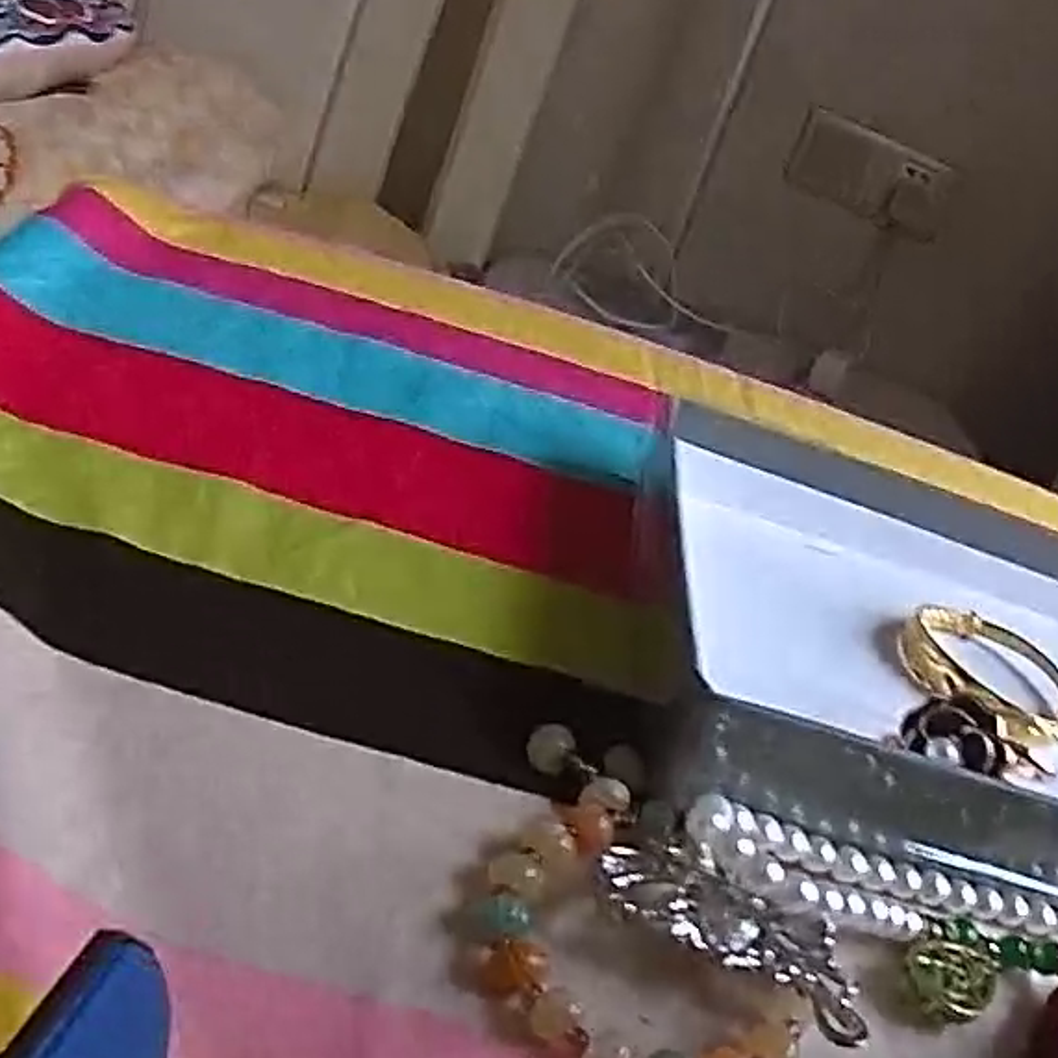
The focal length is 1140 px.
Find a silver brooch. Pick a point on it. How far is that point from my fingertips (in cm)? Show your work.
Where the fingertips would meet: at (633, 915), depth ≈ 13.1 cm
Silver brooch: at (666, 886), depth ≈ 20.5 cm
Ahead = object depth − fingertip depth = 20.5 − 13.1 = 7.4 cm
Right of the fingertips ≈ 0.6 cm
Down from the fingertips ≈ 1.4 cm
Straight-line distance = √(ahead² + right² + down²) = √(7.4² + 0.6² + 1.4²) = 7.6 cm
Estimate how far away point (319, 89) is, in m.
1.030
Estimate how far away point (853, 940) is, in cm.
22.8
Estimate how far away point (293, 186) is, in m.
1.072
